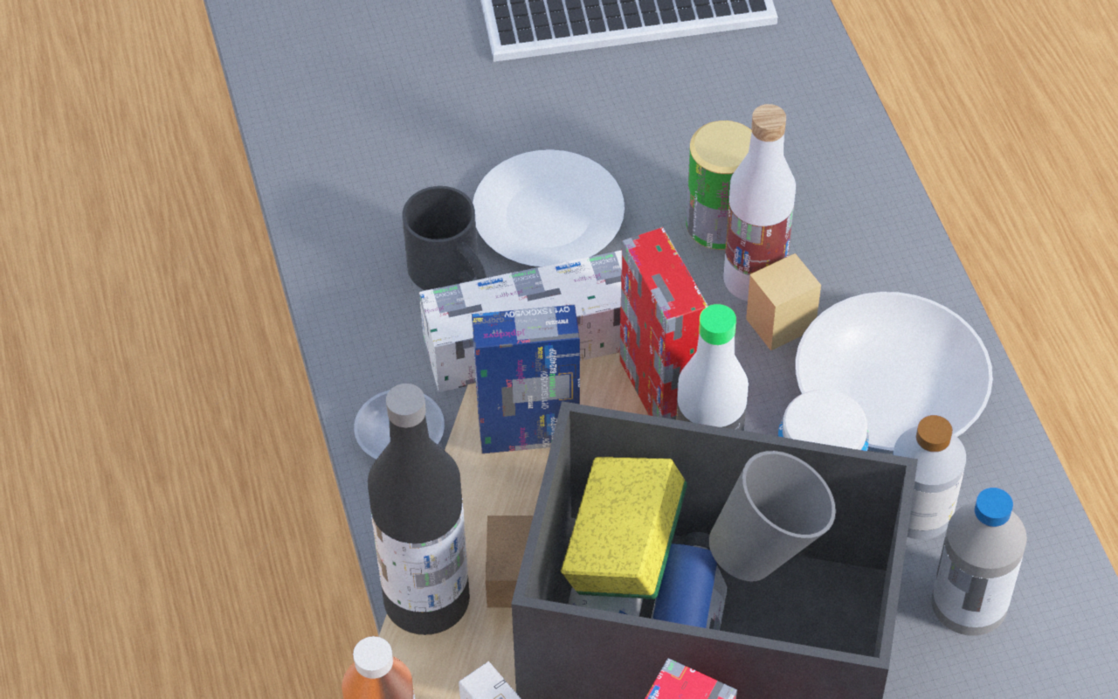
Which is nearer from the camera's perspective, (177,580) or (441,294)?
(441,294)

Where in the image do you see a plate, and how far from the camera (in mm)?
(548,207), 2340 mm

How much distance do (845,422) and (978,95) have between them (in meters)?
1.42

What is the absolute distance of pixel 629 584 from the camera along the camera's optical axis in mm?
1928

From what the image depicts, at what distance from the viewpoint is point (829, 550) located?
6.822ft

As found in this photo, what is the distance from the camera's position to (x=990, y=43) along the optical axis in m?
3.41

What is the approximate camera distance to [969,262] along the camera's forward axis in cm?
317.4

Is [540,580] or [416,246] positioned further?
[416,246]

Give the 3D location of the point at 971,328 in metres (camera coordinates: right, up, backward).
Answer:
(0.382, 0.020, -2.195)

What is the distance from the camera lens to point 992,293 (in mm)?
3143

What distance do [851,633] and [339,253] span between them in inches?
24.98

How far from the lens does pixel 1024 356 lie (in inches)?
121.30

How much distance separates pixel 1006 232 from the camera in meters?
3.20

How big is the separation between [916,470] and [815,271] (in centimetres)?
31.6

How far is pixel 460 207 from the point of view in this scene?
2271mm

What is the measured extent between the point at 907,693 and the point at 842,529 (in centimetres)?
15.0

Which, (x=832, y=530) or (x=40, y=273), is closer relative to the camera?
(x=832, y=530)

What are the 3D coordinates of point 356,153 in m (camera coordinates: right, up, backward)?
(-0.204, 0.198, -2.390)

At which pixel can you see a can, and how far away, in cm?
[713,179], 222.6 cm
